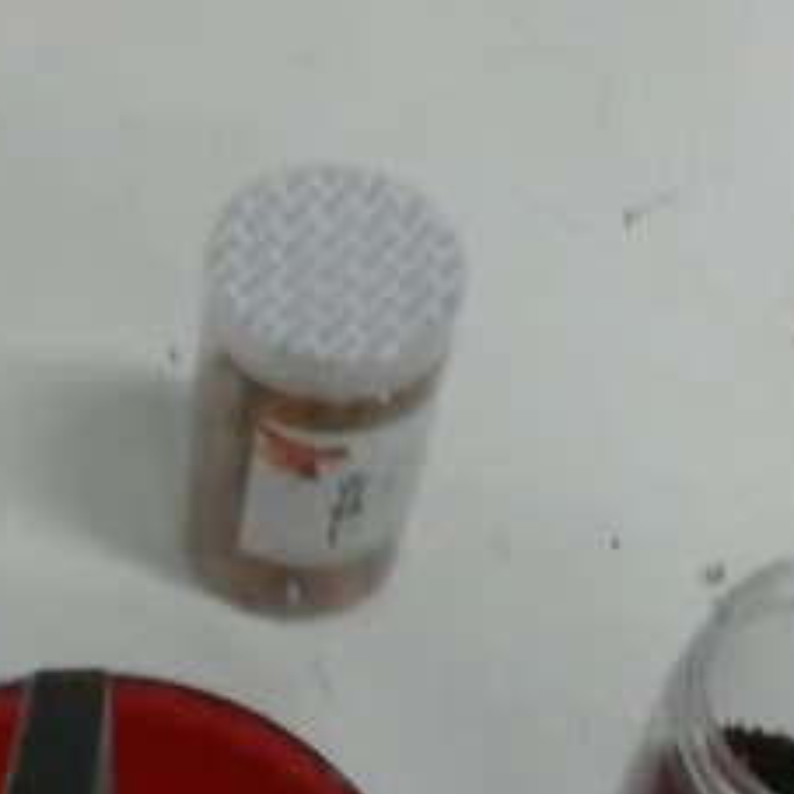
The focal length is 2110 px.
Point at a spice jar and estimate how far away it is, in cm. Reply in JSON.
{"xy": [337, 267], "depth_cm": 51.2}
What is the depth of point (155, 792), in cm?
51.3
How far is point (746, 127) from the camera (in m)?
0.718
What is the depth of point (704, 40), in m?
0.742
